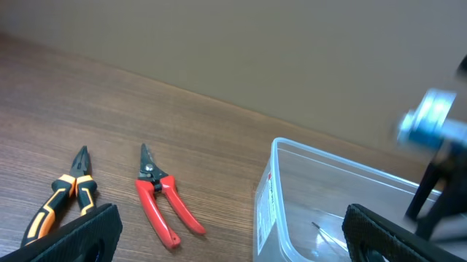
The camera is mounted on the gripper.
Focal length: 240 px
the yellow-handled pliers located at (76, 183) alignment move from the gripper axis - 17.4 cm to the left / 9.3 cm down
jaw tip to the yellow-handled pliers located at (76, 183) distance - 24.0 cm
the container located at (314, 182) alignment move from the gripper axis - 11.8 cm to the right / 14.9 cm down
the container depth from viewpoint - 34.9 cm
